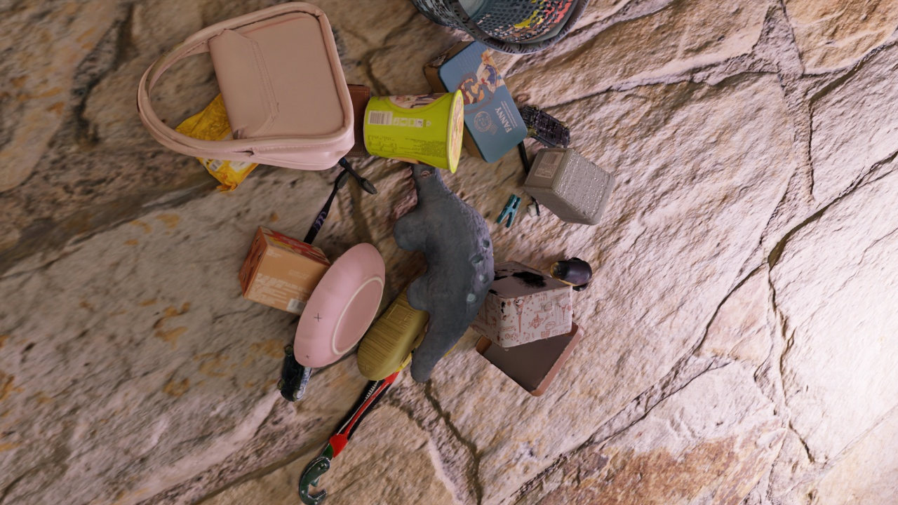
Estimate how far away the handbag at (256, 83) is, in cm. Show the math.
Endpoints: (137, 96), (351, 96)
Actual span ≈ 25.0 cm
Span in the image = 351 − 137 = 214 px
Focal length ≈ 640 px
Depth = focal length × actual span ÷ span in the image = 640 × 25.0 ÷ 214 = 74.8 cm
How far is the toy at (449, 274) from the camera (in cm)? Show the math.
Endpoints: (412, 164), (437, 363)
Actual span ≈ 28.9 cm
Span in the image = √((437 − 412)² + (363 − 164)²) = 201 px
Depth = focal length × actual span ÷ span in the image = 640 × 28.9 ÷ 201 = 92.0 cm
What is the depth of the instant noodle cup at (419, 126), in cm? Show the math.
Endpoints: (363, 130), (463, 130)
Actual span ≈ 13.7 cm
Span in the image = 463 − 363 = 100 px
Depth = focal length × actual span ÷ span in the image = 640 × 13.7 ÷ 100 = 87.7 cm
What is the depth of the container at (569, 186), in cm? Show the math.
Endpoints: (533, 161), (604, 210)
Actual span ≈ 14.0 cm
Span in the image = √((604 − 533)² + (210 − 161)²) = 86 px
Depth = focal length × actual span ÷ span in the image = 640 × 14.0 ÷ 86 = 104.2 cm
